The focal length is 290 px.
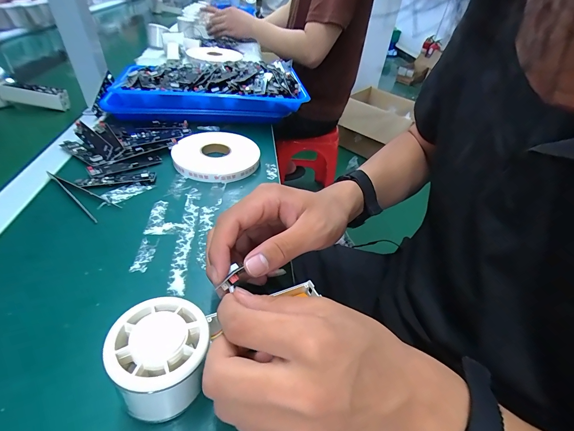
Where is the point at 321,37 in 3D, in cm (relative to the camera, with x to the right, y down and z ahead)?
(10.3, -52.9, 85.3)

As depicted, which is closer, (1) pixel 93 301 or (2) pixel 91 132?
(1) pixel 93 301

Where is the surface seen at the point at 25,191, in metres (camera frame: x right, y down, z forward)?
(-0.316, -0.029, 0.346)

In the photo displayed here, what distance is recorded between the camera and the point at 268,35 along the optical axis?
1.013 metres

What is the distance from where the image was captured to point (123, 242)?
29.7cm

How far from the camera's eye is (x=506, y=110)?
0.743 feet

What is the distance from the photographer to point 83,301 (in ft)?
0.804

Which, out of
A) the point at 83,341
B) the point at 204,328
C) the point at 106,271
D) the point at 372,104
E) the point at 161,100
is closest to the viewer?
the point at 204,328

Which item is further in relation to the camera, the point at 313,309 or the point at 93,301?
the point at 93,301

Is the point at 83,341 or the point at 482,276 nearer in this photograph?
the point at 83,341

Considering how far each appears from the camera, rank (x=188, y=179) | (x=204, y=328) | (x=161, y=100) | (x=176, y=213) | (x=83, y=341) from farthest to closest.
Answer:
(x=161, y=100), (x=188, y=179), (x=176, y=213), (x=83, y=341), (x=204, y=328)

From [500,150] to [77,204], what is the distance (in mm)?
433

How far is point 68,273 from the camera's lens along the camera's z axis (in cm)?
26.5

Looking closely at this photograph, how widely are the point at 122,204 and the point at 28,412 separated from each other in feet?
0.705

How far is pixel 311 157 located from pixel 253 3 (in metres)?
1.049

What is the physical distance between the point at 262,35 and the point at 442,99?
0.915 metres

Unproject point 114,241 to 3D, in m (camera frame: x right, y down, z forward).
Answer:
(-0.180, 0.027, 0.297)

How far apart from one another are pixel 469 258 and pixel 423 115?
204mm

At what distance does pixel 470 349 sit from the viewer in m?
0.281

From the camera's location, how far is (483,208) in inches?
9.84

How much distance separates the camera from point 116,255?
28.4cm

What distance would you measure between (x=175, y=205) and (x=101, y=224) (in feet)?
0.261

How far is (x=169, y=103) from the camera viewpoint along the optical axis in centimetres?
47.6
